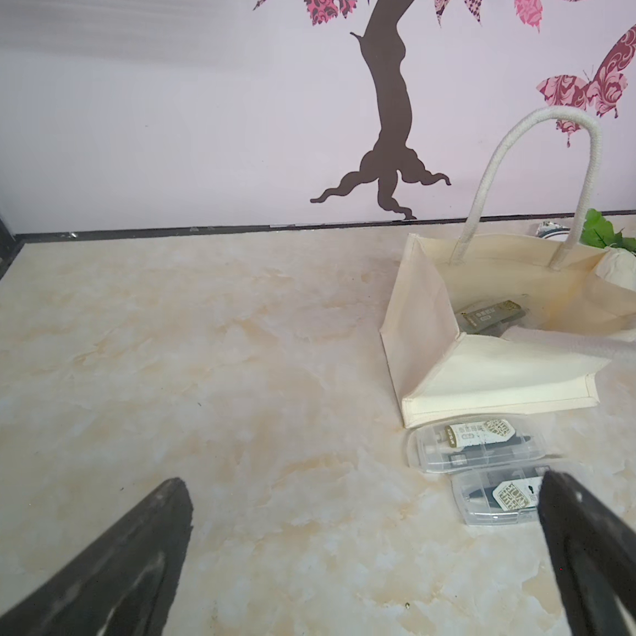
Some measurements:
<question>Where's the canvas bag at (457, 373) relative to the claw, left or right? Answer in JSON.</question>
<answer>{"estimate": "right"}</answer>
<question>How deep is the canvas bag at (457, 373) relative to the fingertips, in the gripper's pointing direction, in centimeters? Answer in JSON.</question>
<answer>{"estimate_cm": 20.8}</answer>
